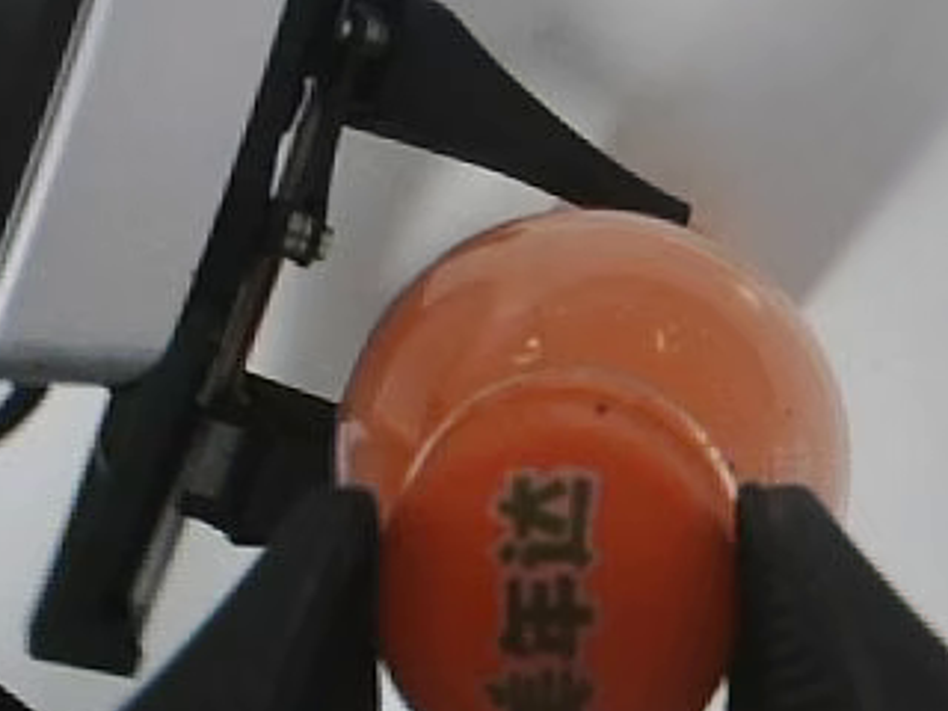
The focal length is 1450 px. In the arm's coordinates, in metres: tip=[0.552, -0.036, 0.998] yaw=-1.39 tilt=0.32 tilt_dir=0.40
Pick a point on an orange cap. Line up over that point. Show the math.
Orange cap: pixel (555, 585)
Where the gripper would land: (562, 603)
Error right in the picture ≈ 0.000 m
Error up in the picture ≈ 0.005 m
Picture right, in the arm's axes = (cos(yaw), sin(yaw)) = (cos(-1.39), sin(-1.39)) = (0.180, -0.984)
Picture up, in the arm's axes = (-sin(yaw), cos(yaw)) = (0.984, 0.180)
Move = error right * picture right + error up * picture up = 0.000 * (0.180, -0.984) + 0.005 * (0.984, 0.180) = (0.005, 0.001) m
Target = tip + move = (0.552, -0.036) + (0.005, 0.001) = (0.557, -0.035) m
Length of the move = sqrt(0.005^2 + 0.001^2) = 0.005 m
Lined up to begin with (within 0.02 m)? 0.005 < 0.02, so yes
